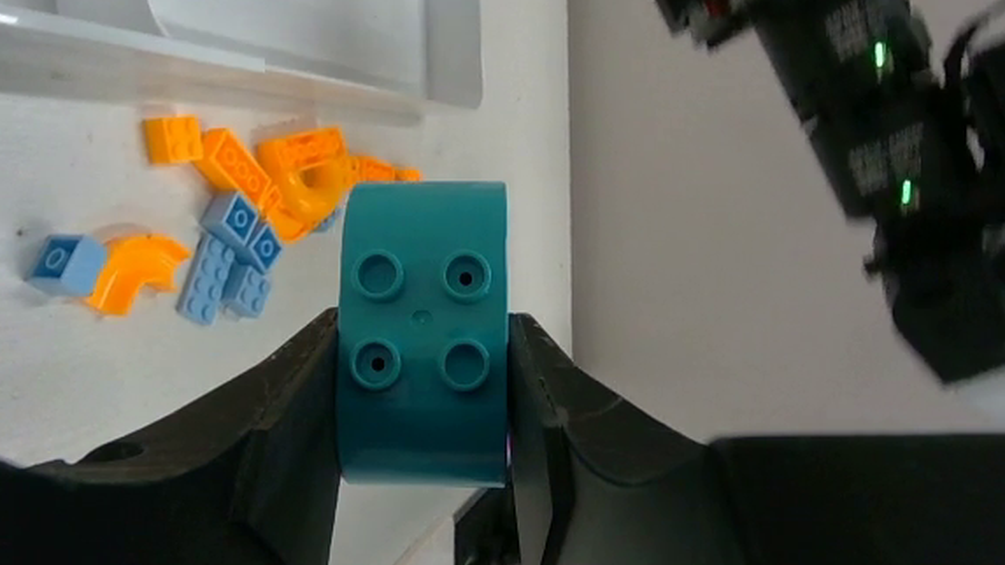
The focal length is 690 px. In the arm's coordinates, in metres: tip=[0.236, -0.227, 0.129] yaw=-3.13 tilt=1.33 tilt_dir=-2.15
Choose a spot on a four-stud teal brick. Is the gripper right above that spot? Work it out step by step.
Four-stud teal brick: at (423, 328)
Where the gripper would land: (44, 316)
Error right in the picture ≈ -0.021 m (measured in the arm's xy plane; from this camera angle, the point appears right of the landing spot)
Error up in the picture ≈ 0.000 m
Picture right, in the arm's axes = (cos(yaw), sin(yaw)) = (cos(-3.13), sin(-3.13)) = (-1.000, -0.012)
Picture up, in the arm's axes = (-sin(yaw), cos(yaw)) = (0.012, -1.000)
Move = error right · picture right + error up · picture up = -0.021 · (-1.000, -0.012) + 0.000 · (0.012, -1.000) = (0.021, 0.000) m
Goal = tip + move = (0.236, -0.227) + (0.021, 0.000) = (0.257, -0.227) m
Length of the move = √(0.021² + 0.000²) = 0.021 m
Lined up (within 0.02 m)? 0.021 ≥ 0.02, so no
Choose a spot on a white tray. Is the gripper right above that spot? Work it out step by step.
White tray: at (449, 14)
Where the gripper would land: (44, 316)
Error right in the picture ≈ 0.245 m
Error up in the picture ≈ 0.177 m
Picture right, in the arm's axes = (cos(yaw), sin(yaw)) = (cos(-3.13), sin(-3.13)) = (-1.000, -0.012)
Picture up, in the arm's axes = (-sin(yaw), cos(yaw)) = (0.012, -1.000)
Move = error right · picture right + error up · picture up = 0.245 · (-1.000, -0.012) + 0.177 · (0.012, -1.000) = (-0.243, -0.180) m
Goal = tip + move = (0.236, -0.227) + (-0.243, -0.180) = (-0.007, -0.407) m
Length of the move = √((-0.243)² + (-0.180)²) = 0.302 m
Lined up (within 0.02 m)? 0.302 ≥ 0.02, so no
